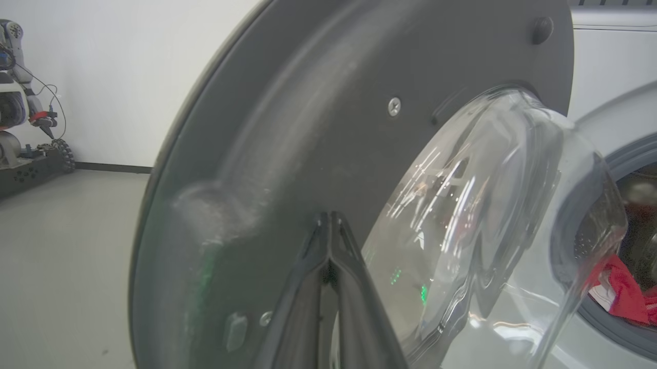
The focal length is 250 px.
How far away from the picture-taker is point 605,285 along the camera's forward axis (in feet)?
1.18

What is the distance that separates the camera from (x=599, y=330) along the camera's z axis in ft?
1.19

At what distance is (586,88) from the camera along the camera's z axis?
12.84 inches

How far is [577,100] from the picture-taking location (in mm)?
336
